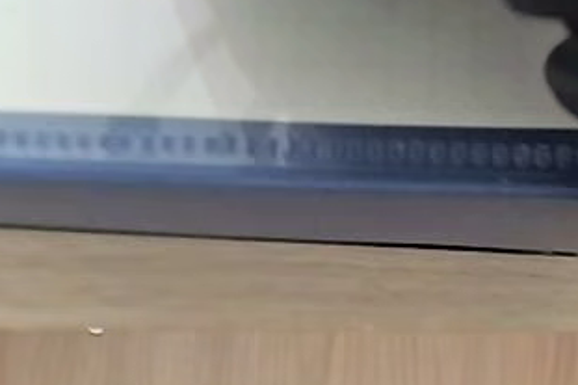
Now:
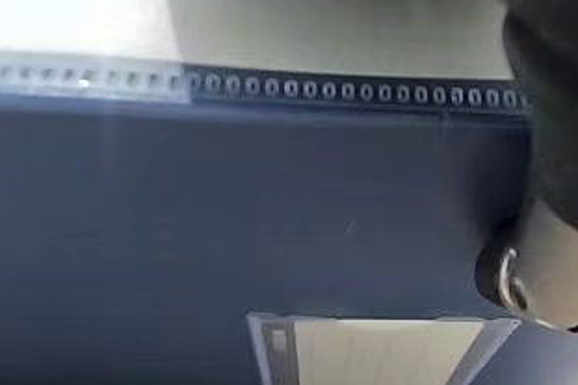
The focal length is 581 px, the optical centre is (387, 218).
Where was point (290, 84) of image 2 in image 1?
moved
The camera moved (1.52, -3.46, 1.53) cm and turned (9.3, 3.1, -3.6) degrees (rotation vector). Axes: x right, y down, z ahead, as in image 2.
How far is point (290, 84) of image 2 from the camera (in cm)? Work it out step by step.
Match in image 1: it moved, so can't triangulate
Estimated depth: about 8.8 cm
